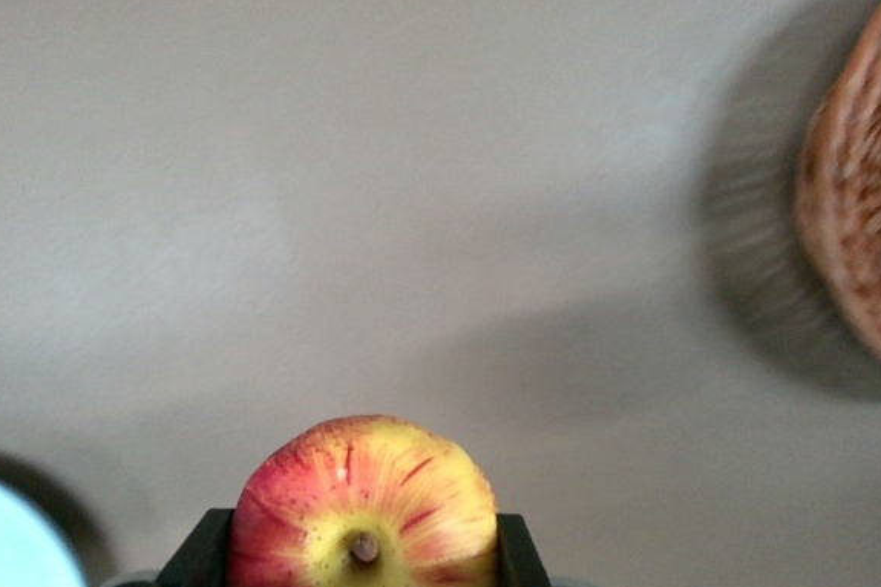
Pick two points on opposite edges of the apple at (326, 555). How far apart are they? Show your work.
Real size: about 6.1 cm
Endpoints: (229, 555), (495, 555)
Apparent size = 495 - 229 = 266 px
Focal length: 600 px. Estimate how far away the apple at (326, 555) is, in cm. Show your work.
Distance from the camera = focal length * real size / apparent size = 600 * 6.1 / 266 = 13.8 cm
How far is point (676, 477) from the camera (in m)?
0.369
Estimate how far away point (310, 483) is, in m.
0.132
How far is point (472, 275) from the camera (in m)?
0.350
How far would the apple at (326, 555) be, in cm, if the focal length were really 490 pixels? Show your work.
Distance from the camera = focal length * real size / apparent size = 490 * 6.1 / 266 = 11.2 cm
